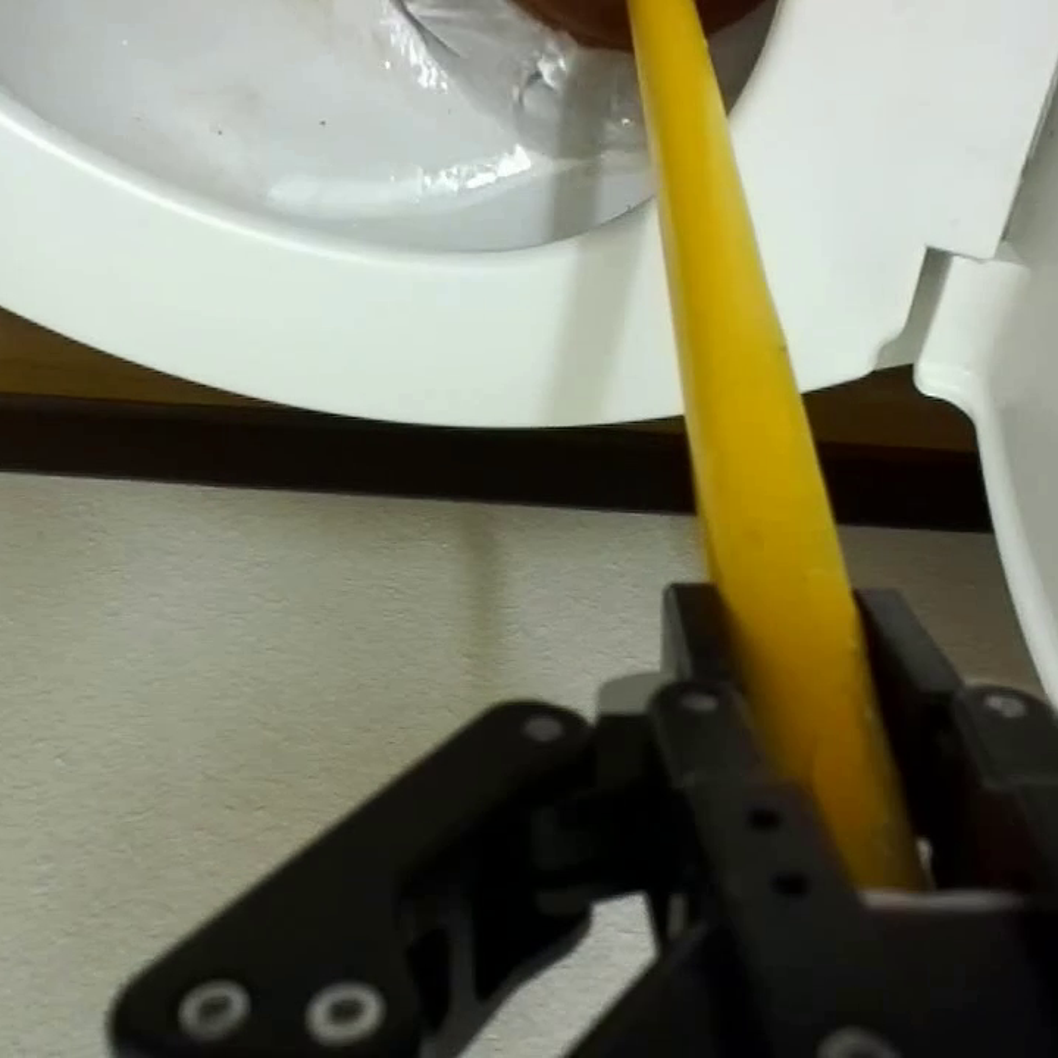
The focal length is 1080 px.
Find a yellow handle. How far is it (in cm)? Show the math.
Location: (773, 553)
Opposite edges: (693, 463), (809, 433)
Apparent span = √((809 - 693)² + (463 - 433)²) = 120 px
Physical span ≈ 1.9 cm
Depth = focal length × physical span / apparent span = 1080 × 1.9 / 120 = 17.1 cm
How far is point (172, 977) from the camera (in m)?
0.084
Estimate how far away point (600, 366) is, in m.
0.423
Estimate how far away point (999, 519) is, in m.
0.375
